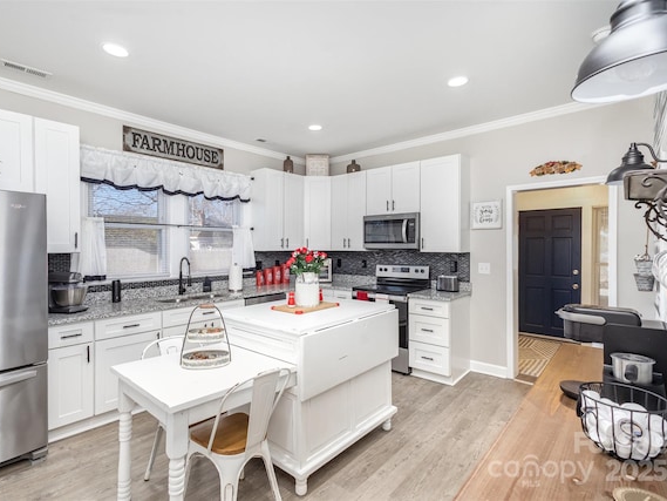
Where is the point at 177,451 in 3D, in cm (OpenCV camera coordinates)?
(-66, 84, 150)

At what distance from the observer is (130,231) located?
3638mm

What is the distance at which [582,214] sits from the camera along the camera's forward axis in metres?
5.31

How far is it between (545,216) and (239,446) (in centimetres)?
554

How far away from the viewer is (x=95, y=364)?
2753 mm

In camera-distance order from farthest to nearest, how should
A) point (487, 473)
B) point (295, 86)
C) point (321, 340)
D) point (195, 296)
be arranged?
point (195, 296), point (295, 86), point (321, 340), point (487, 473)

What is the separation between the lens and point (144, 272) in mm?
3723

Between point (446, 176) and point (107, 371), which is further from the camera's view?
point (446, 176)

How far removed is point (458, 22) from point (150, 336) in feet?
10.6

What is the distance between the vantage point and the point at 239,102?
3.27 m

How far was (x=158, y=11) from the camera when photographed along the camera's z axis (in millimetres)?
1984

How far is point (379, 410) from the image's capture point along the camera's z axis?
2.76 meters

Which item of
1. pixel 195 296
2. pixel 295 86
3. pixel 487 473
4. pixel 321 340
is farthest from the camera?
pixel 195 296

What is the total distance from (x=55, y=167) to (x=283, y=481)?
9.38 feet

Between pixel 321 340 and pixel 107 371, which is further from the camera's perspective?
pixel 107 371

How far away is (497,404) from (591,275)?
3133 millimetres

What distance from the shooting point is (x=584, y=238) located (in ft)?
17.5

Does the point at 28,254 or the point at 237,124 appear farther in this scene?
the point at 237,124

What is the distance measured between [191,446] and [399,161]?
12.9 ft

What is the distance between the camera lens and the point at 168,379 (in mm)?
1726

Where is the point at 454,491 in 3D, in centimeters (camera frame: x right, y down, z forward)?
(70, 140, 215)

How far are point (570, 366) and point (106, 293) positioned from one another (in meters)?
3.61

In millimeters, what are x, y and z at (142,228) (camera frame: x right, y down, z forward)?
(-1992, -231, 3707)
